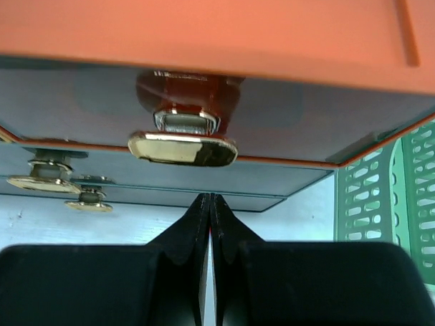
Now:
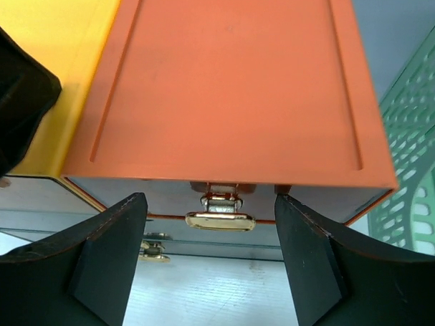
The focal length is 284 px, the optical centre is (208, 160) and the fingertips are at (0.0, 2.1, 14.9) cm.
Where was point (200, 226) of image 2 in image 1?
[151, 159]
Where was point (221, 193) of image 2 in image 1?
[187, 105]
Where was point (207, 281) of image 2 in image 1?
[157, 232]
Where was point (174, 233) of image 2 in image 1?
[118, 176]
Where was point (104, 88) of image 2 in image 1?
out of view
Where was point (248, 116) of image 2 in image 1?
out of view
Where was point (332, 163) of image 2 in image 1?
[371, 51]
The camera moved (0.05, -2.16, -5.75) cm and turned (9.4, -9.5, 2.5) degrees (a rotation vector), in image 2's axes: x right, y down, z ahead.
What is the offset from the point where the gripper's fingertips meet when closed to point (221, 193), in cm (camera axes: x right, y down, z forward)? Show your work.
Match in image 1: (187, 105)
Lens distortion: small
With the camera's turn undone = (187, 105) rotated by (-9.4, 9.5, -2.5) degrees = (233, 152)
Shift in y = 152 - 193 = -41 px
Pixels from centre = 152 - 160 = -8 px
Depth = (focal length * move down - pixels from centre * move ahead) / shift = (284 * (-2.16) - (-8) * (-5.75)) / (-41) = (-613.44 - 46) / (-41) = -659.44 / (-41) = 16.1 cm
Right of the camera = (x - centre x) * depth / focal length = (221 - 208) * 16.1 / 284 = 0.7 cm
Down from the camera = (y - centre y) * depth / focal length = (193 - 160) * 16.1 / 284 = 1.9 cm
From the fingertips = (right, down, depth) - fingertips = (0.7, 1.9, 16.1) - (0.0, 2.1, 14.9) = (0.7, -0.2, 1.2) cm
Between the fingers? maybe
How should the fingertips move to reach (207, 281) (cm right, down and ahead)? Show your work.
Match in image 1: (157, 232)
Lens distortion: small
With the camera's turn undone = (157, 232) rotated by (-9.4, 9.5, -2.5) degrees = (208, 284)
Shift in y = 284 - 281 = 3 px, too small to triangulate
Depth by eye: about 32.9 cm
Right of the camera: about -0.2 cm
Down from the camera: about 14.2 cm
From the fingertips = (right, down, depth) - fingertips = (-0.2, 14.2, 32.9) - (0.0, 2.1, 14.9) = (-0.2, 12.1, 18.0) cm
Between the fingers? no
